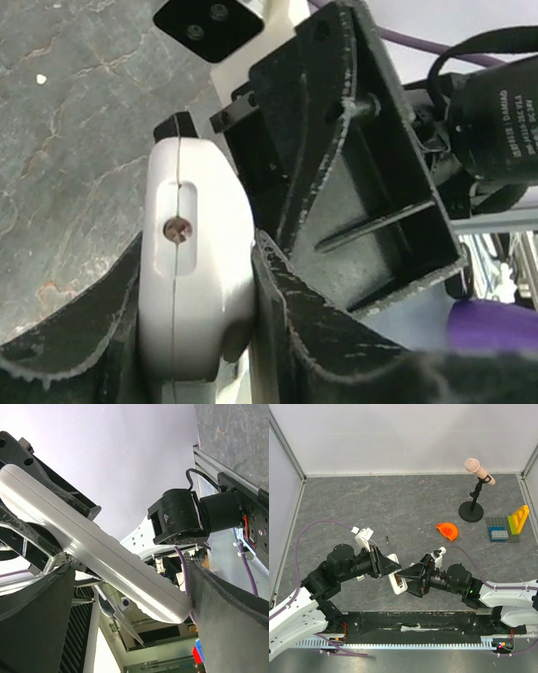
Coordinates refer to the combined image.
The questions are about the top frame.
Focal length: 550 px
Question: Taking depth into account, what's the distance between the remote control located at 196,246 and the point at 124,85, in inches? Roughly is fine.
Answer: ~13 inches

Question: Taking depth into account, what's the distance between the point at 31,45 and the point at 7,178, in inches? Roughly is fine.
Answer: ~3 inches

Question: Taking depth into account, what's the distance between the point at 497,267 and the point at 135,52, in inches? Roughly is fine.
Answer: ~36 inches

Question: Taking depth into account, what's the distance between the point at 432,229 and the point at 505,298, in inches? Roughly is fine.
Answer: ~40 inches

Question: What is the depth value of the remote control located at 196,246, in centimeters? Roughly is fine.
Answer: ~10 centimeters

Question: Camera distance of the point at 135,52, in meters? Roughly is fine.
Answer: ~0.41 meters

